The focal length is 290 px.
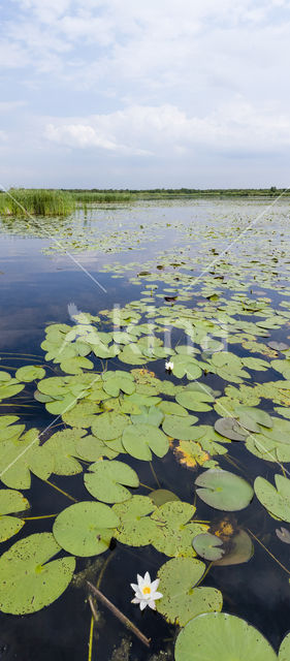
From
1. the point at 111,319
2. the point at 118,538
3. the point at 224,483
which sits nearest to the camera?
the point at 118,538

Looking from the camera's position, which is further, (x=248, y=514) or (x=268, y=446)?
(x=268, y=446)

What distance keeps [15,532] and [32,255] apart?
21.0 ft

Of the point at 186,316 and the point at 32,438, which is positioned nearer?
the point at 32,438

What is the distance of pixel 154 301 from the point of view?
3.82 m

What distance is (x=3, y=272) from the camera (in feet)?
17.1

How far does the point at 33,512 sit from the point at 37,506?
1.3 inches

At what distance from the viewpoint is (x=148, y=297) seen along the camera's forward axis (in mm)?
3953

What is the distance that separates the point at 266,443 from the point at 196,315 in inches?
76.5

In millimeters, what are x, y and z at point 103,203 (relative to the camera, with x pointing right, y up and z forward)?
(-4241, 12989, 29906)

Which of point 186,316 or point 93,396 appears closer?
point 93,396

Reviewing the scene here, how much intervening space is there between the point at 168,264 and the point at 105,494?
4.86 metres

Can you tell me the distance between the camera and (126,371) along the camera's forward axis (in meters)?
2.22

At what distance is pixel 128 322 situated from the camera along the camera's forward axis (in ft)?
10.2

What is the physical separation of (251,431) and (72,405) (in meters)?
1.07

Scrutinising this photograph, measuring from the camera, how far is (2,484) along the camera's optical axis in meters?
1.31

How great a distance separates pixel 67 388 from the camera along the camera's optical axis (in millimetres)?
1963

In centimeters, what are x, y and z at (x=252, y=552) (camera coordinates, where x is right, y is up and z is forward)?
(40, -83, 109)

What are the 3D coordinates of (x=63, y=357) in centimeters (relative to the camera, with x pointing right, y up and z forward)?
(-66, -22, 234)

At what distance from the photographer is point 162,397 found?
1.93m

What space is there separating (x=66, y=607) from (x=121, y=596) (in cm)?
17

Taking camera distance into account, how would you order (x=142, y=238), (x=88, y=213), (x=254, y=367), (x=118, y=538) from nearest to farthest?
(x=118, y=538), (x=254, y=367), (x=142, y=238), (x=88, y=213)

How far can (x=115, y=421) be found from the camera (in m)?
1.67
